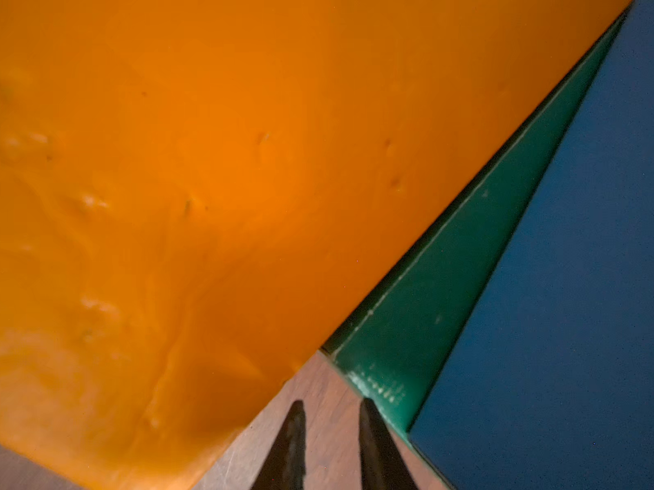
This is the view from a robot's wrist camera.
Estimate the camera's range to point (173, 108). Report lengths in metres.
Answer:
0.075
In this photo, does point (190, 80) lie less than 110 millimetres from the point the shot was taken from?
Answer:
yes
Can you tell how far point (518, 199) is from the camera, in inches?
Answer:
5.5
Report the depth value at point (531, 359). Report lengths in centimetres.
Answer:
11.5
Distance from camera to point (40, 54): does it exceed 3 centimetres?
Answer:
yes
